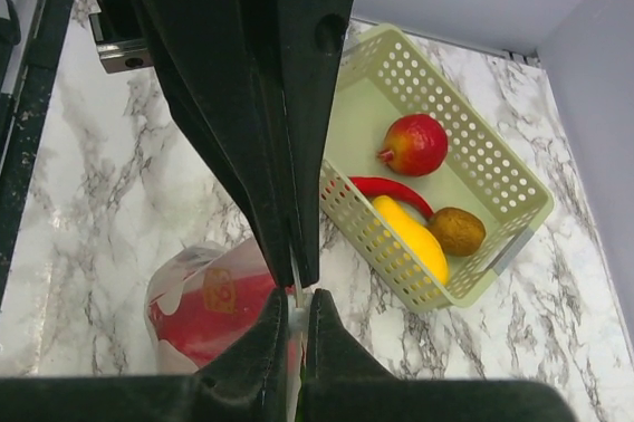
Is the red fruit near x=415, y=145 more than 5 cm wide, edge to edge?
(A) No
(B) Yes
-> (B)
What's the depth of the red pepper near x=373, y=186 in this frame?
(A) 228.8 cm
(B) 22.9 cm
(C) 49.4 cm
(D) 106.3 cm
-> (C)
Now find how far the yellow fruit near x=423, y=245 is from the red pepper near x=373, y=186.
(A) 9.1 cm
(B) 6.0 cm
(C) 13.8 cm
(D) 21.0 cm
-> (A)
